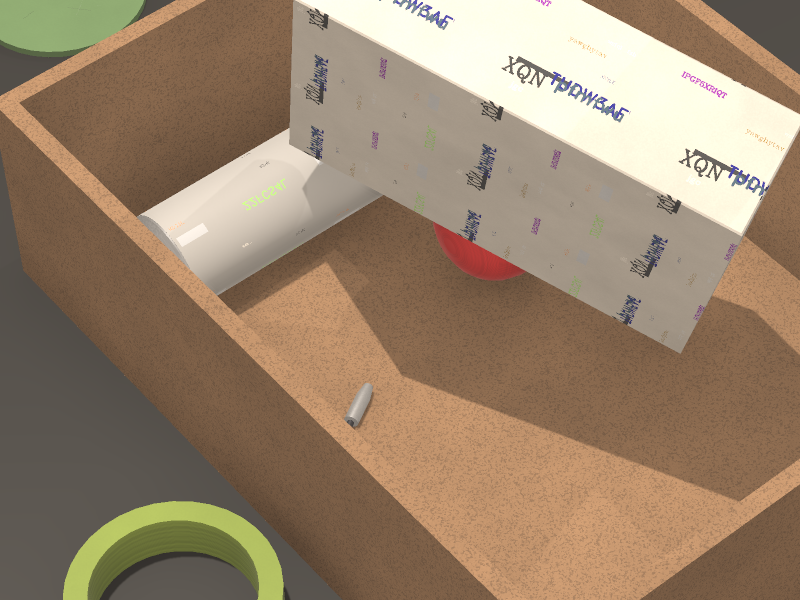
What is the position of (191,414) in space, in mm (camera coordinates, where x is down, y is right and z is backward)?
(53, -97, -1224)

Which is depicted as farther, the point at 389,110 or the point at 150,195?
the point at 150,195

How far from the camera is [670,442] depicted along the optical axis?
48.72 inches

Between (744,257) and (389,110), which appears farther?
(744,257)

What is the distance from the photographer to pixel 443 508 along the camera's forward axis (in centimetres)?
121.5

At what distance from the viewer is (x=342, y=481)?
1.112m

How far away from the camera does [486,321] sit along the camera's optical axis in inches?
50.71

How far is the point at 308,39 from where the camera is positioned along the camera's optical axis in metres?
1.136

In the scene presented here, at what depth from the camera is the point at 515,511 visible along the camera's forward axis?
1213mm

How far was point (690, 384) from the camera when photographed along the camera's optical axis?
1.260m

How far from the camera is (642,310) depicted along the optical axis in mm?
1217

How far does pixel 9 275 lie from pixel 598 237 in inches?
12.68

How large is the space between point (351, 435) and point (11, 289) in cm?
28.3

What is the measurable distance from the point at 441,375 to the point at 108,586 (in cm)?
19.3

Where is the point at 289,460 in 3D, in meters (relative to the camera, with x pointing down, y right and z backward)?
(0.070, -0.048, -1.151)

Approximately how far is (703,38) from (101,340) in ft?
1.066
